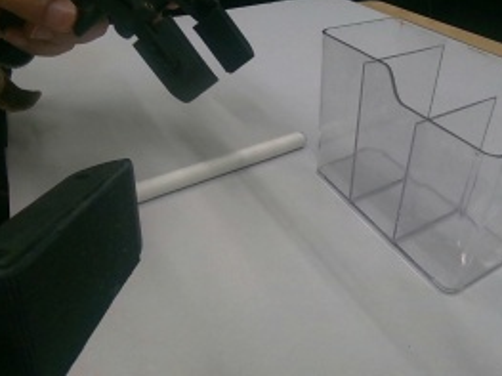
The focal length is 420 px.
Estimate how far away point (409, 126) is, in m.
0.194
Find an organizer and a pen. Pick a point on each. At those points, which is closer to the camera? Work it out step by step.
Organizer: at (439, 155), depth ≈ 18.2 cm
Pen: at (220, 165), depth ≈ 28.4 cm
Depths: 18.2 < 28.4
Closer: organizer
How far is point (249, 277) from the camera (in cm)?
21.6
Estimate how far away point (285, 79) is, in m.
0.429
